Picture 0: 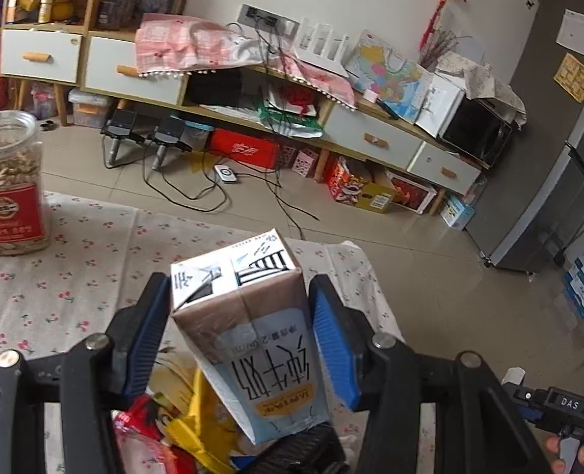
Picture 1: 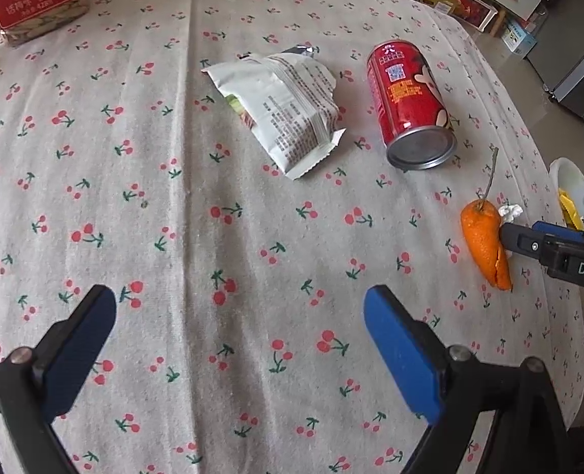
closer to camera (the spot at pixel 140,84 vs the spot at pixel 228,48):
spot at pixel 140,84
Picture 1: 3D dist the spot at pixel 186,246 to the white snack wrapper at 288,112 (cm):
10
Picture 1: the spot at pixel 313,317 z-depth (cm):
16
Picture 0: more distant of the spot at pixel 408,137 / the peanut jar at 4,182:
spot at pixel 408,137
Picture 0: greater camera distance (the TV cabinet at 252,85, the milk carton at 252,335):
TV cabinet
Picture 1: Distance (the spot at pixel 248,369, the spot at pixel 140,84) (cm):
19
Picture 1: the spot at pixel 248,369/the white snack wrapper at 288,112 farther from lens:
white snack wrapper at 288,112
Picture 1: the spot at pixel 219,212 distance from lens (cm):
17
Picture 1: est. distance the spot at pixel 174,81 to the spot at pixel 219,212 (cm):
10
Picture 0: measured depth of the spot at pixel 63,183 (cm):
76
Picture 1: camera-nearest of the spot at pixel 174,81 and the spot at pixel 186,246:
spot at pixel 186,246
